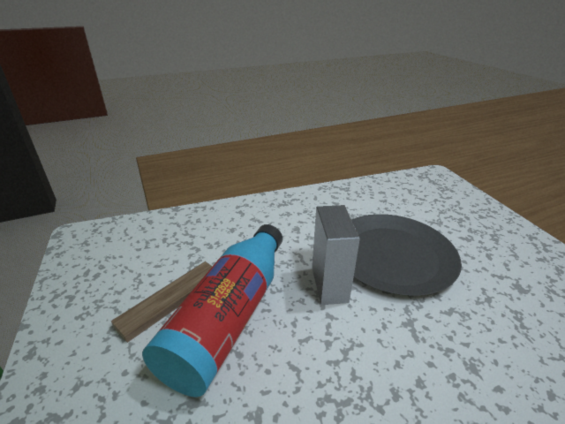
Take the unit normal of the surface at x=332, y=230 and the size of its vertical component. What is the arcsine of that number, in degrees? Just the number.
90
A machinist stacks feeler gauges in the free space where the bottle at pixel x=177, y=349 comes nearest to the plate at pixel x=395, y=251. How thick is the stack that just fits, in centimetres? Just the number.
5.9
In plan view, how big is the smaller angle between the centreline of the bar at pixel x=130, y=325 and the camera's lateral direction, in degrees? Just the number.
49
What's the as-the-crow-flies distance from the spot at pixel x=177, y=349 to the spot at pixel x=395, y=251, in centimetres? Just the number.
26.6
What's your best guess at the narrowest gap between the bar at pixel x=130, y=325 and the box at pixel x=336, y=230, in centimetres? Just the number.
9.8
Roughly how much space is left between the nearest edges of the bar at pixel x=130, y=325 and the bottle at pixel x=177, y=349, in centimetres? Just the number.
1.1
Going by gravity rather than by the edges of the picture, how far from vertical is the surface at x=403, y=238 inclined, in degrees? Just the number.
90
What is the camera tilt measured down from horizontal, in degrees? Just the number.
34
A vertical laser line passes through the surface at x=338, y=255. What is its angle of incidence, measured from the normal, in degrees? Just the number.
90
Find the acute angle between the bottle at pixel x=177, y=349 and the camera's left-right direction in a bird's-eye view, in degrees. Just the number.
68
